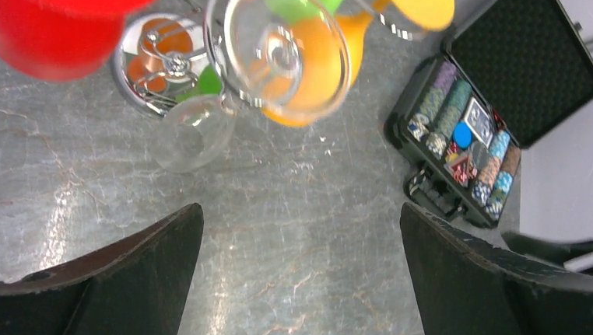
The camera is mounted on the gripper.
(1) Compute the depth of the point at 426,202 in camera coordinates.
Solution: It's roughly 25.0 in from the lens.
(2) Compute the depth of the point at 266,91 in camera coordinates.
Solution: It's roughly 6.0 in from the lens.
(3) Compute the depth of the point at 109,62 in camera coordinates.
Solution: It's roughly 16.8 in from the lens.
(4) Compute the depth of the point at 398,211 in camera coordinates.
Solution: It's roughly 24.8 in from the lens.
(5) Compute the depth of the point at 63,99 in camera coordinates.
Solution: It's roughly 15.8 in from the lens.
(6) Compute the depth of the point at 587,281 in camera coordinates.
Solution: It's roughly 2.6 in from the lens.
